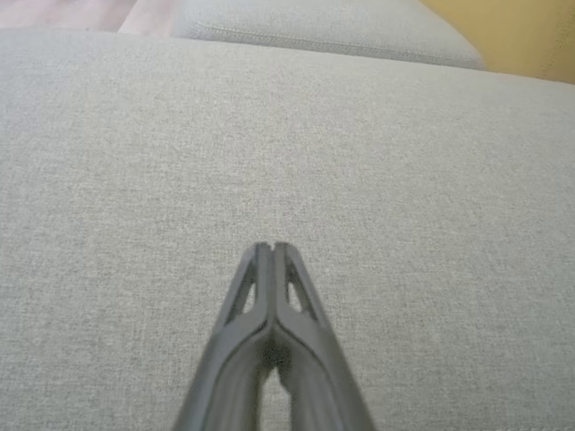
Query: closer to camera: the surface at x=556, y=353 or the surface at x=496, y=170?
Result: The surface at x=556, y=353.
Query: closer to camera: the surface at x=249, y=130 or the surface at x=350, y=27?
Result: The surface at x=249, y=130.
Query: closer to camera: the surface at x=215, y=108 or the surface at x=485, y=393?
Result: The surface at x=485, y=393.
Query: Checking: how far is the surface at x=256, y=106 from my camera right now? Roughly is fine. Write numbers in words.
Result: Thirty-seven centimetres.
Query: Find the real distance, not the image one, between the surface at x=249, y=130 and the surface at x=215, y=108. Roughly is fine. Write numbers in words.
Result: Four centimetres.
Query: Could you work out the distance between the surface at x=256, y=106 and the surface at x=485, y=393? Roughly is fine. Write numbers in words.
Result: Twenty-six centimetres.
